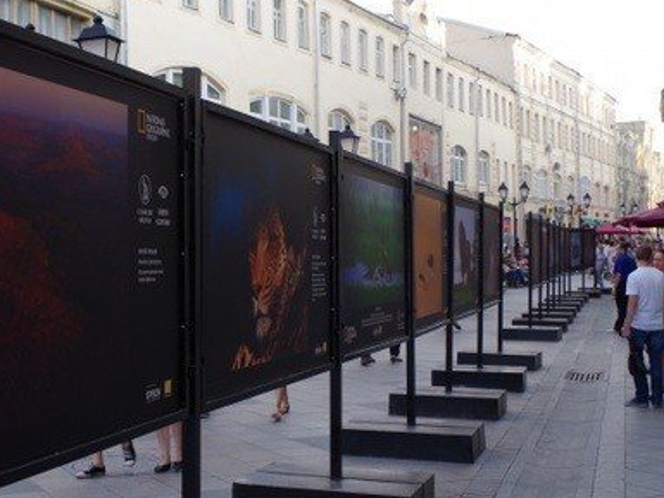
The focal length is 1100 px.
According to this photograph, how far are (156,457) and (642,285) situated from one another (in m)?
5.95

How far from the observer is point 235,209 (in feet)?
16.5

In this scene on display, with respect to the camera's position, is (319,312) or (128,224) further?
(319,312)

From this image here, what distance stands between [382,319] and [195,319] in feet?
11.1

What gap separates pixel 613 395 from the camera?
13.3m

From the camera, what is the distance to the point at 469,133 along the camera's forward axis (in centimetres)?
6356

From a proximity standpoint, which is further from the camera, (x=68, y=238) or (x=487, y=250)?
(x=487, y=250)

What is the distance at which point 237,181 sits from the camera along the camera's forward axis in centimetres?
503

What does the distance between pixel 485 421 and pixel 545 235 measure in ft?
50.1

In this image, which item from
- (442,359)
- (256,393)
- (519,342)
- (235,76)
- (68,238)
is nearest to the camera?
(68,238)

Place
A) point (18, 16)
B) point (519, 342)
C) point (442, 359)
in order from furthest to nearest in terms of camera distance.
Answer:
1. point (18, 16)
2. point (519, 342)
3. point (442, 359)

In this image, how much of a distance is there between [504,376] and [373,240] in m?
5.76

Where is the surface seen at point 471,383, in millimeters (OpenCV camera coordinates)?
(1573, 1526, 12681)

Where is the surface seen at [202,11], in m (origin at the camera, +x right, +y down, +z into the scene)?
(-3.94, -7.25, 33.47)

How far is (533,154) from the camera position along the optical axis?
76.7 metres

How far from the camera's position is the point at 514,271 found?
47.4 metres

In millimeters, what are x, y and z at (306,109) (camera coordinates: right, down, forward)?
(-965, -5126, 40611)

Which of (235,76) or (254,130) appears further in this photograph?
(235,76)

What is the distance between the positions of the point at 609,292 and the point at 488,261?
33.6m

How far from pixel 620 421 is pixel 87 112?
8698mm

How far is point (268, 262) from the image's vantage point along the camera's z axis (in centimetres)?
547

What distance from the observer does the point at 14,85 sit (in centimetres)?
314

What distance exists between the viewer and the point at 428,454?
866 centimetres
